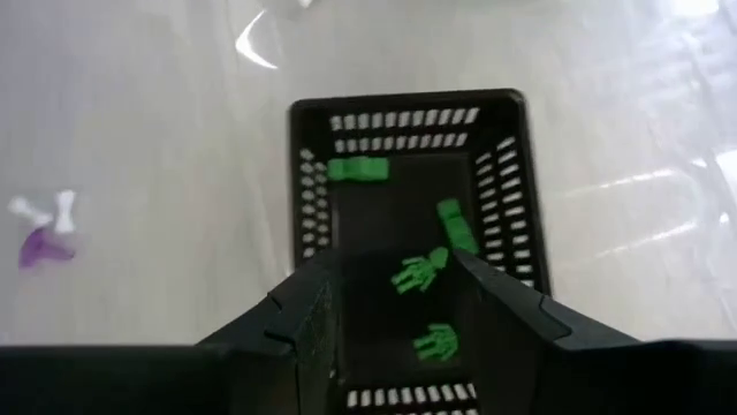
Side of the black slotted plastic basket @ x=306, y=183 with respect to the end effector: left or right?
left
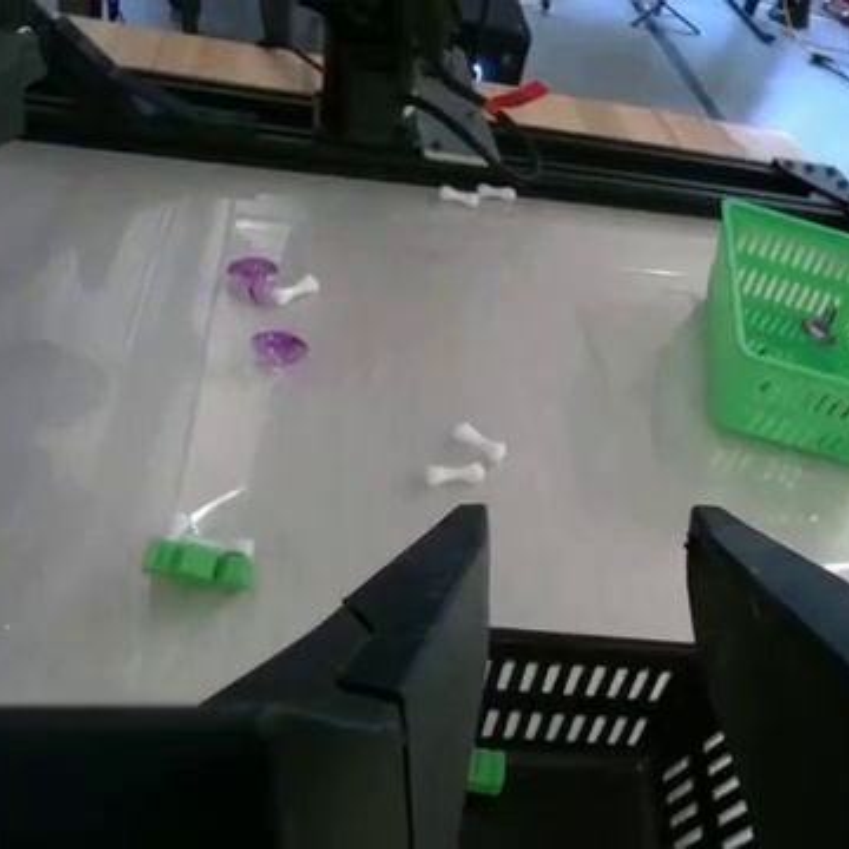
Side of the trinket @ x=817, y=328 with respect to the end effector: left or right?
right
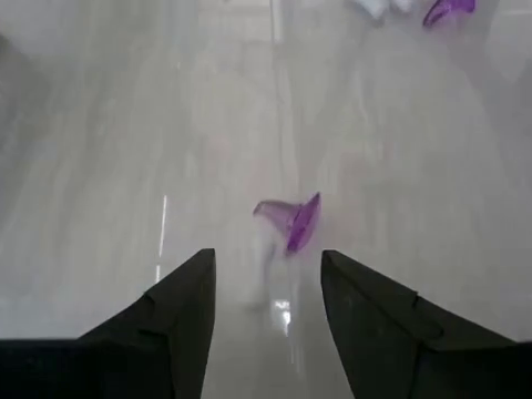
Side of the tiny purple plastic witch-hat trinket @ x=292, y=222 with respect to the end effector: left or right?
right
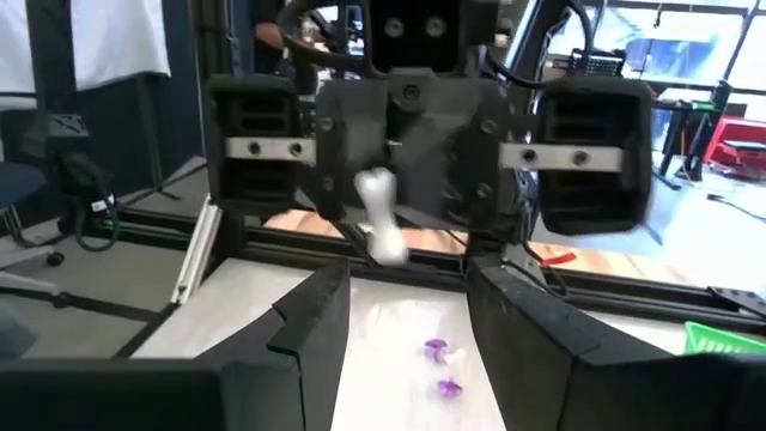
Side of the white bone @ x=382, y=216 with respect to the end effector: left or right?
left
